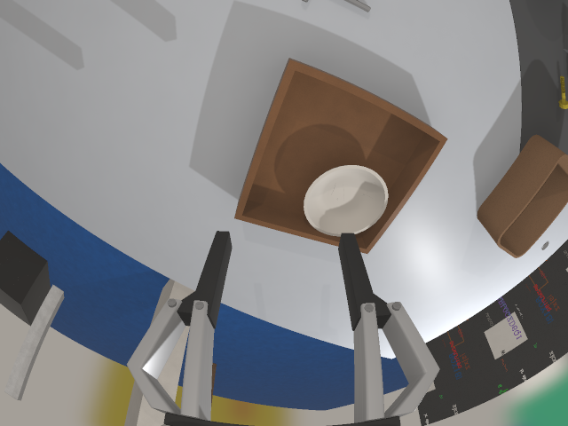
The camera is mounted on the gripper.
left/right distance from the fingertips to the tray at (327,142)
The side offset from the fingertips to the tray at (327,142) works out to 0.034 m right.
For the bowl at (345,200), what's the left/right correction for the gripper?
In the left-right direction, the bowl at (345,200) is displaced from the claw by 0.057 m right.
how far left-right is the bin at (521,193) relative to the hand
The lateral offset of the bin at (521,193) from the gripper fingertips is 0.260 m right.
Should the hand be moved left or right to match up with the spot at (243,127)?
Relative to my fingers, the spot at (243,127) is on my left.
Please report the left/right offset of the spot at (528,63) from the gripper.
Laterally, the spot at (528,63) lies away from the gripper tips by 0.246 m right.
if the hand moves 0.04 m straight ahead, does it still fall short of the bowl at (345,200)
True or false?
true
Please say if the spot at (361,59) is on the left or right of the tool.
In this image, the spot at (361,59) sits on the gripper's right.
